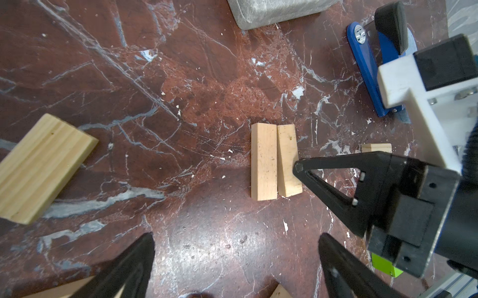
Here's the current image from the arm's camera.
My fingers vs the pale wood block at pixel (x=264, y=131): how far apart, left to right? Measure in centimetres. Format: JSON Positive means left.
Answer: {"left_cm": -3}
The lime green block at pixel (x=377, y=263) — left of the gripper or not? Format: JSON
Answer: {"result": false}
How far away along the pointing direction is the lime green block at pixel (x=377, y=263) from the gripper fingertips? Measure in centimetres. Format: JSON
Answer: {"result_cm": 9}
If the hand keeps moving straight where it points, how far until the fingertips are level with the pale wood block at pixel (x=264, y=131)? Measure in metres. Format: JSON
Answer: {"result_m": 0.10}
